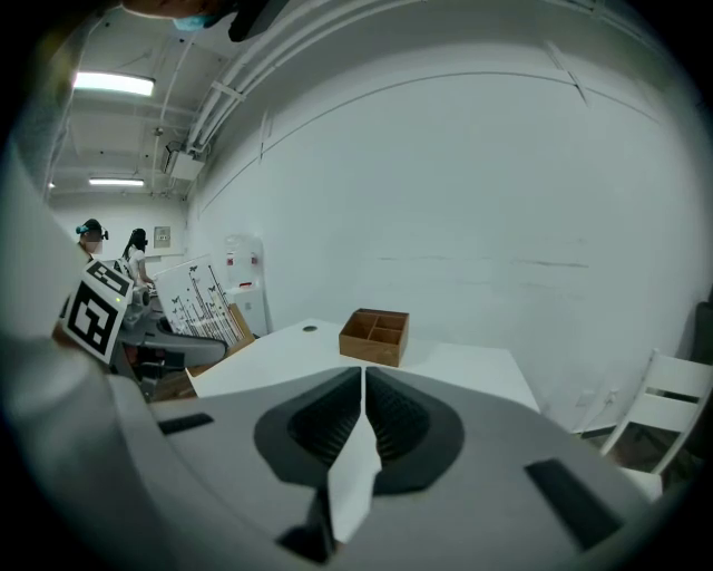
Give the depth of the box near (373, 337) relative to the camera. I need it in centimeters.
50.8 cm

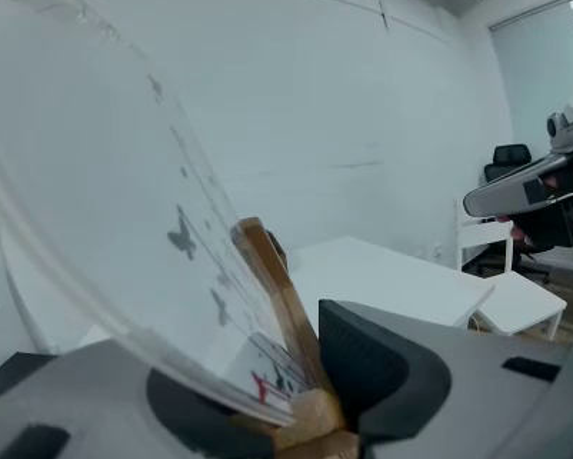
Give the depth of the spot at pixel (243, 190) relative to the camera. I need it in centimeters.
93.3 cm

